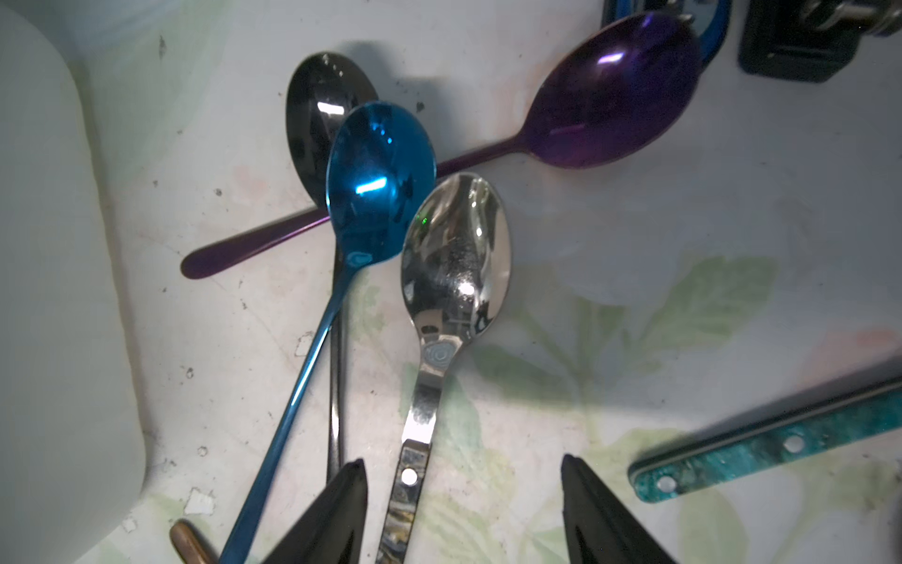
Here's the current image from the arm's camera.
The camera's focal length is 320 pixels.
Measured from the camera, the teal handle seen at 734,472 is 12.0 cm away.
